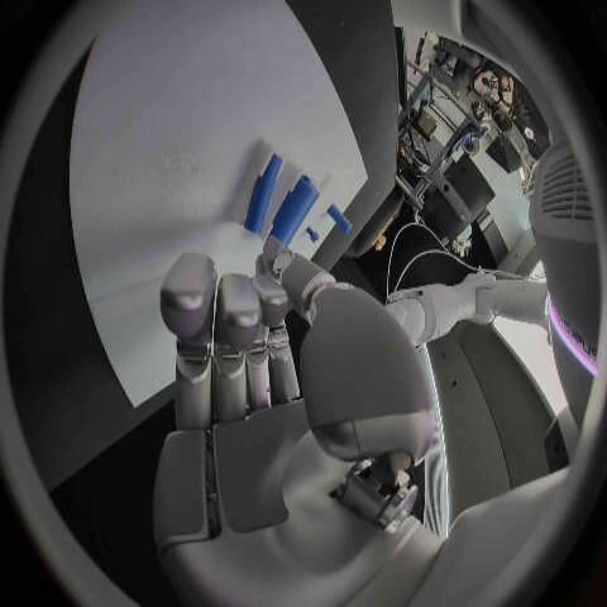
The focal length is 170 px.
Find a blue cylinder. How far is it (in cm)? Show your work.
Position in the image: (297, 202)
Opposite edges: (283, 202), (305, 216)
Apparent size = sqrt((305 - 283)^2 + (216 - 202)^2) = 26 px
Physical size ≈ 2.2 cm
Distance from the camera = focal length * physical size / apparent size = 170 * 2.2 / 26 = 14.4 cm
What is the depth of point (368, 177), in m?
0.297
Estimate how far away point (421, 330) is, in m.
0.324
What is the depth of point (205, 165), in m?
0.083
